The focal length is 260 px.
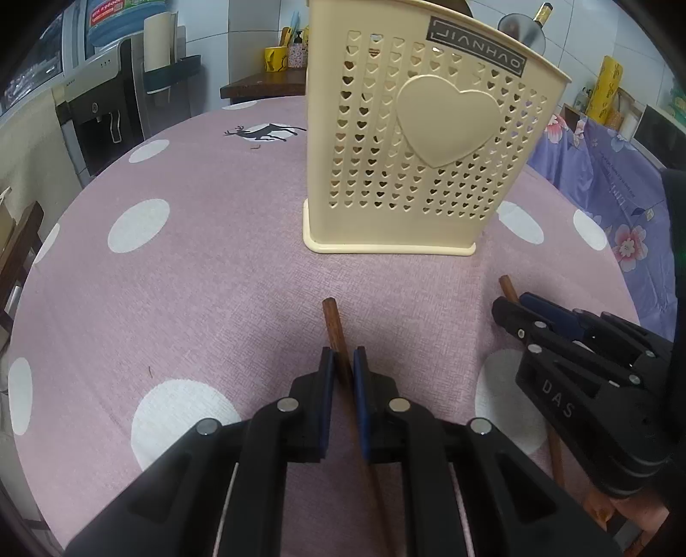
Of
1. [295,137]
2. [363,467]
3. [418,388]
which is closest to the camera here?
[363,467]

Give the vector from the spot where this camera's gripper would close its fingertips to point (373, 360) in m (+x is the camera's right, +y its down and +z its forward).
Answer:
(0.015, 0.003, 0.003)

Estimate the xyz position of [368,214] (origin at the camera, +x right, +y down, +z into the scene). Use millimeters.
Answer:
(14, -45, 153)

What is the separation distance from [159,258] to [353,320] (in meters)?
0.15

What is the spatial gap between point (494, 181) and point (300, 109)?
0.37 m

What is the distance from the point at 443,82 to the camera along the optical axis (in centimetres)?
8.3

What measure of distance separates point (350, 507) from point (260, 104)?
550 millimetres

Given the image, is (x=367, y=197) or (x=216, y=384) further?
(x=367, y=197)

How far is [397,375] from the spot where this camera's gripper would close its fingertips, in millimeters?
30

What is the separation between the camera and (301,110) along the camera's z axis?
14.19 inches

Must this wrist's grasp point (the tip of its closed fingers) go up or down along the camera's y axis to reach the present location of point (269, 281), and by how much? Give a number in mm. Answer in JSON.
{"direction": "up", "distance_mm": 39}

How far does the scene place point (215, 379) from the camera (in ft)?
0.39

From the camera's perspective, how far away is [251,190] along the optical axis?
0.21m

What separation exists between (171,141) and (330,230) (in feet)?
1.07

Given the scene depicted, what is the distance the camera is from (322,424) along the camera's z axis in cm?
7.3

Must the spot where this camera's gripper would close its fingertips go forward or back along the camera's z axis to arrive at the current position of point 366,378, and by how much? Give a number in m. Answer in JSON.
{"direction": "back", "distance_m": 0.036}

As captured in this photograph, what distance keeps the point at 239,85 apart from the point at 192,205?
62.0 cm

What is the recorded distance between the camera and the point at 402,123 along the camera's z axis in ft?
0.34

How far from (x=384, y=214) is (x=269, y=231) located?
0.273 ft

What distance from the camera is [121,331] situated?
0.12m

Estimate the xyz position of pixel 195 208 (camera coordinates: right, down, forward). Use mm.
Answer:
(-127, -68, 191)

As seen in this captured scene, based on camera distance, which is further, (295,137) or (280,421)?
(295,137)

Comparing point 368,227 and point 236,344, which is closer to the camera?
point 236,344

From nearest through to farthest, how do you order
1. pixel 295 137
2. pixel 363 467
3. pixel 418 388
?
pixel 363 467, pixel 418 388, pixel 295 137

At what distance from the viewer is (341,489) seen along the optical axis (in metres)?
0.09

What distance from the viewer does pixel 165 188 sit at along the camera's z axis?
8.18 inches

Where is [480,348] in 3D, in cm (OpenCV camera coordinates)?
(8.4, 3.7, 14.3)
